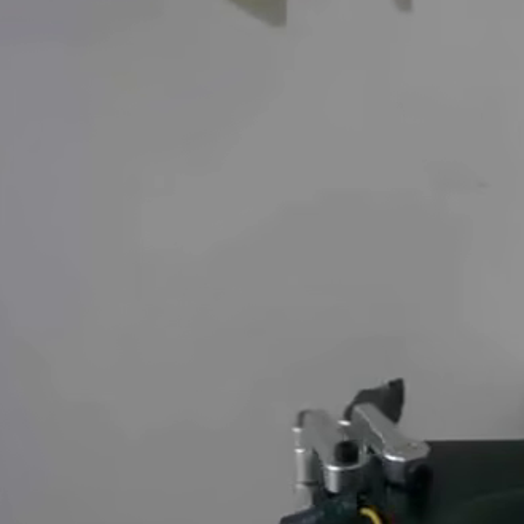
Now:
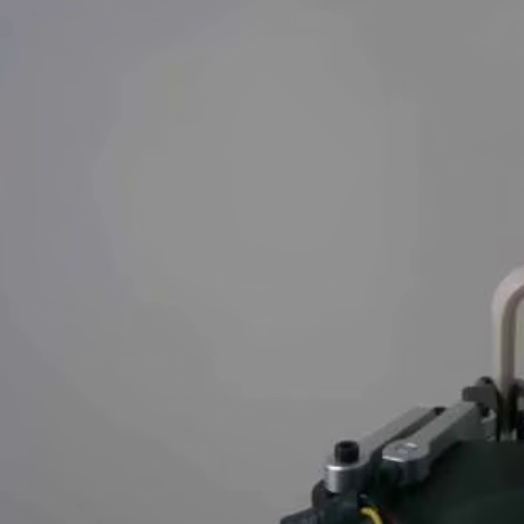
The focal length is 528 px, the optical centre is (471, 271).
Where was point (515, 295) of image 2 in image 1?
moved
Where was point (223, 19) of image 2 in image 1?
out of view
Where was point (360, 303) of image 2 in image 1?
[28, 132]
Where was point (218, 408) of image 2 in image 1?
out of view
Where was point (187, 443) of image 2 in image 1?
out of view
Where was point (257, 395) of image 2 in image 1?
out of view
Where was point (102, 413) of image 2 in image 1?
out of view
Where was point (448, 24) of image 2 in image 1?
out of view
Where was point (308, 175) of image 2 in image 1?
out of view
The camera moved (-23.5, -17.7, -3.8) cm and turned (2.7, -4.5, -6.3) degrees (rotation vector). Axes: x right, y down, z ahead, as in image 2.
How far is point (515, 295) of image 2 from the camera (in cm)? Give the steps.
In image 1: it moved, so can't triangulate
Depth: about 23.4 cm
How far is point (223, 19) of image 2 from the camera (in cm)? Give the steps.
In image 1: out of view, so can't triangulate
Depth: about 50.3 cm
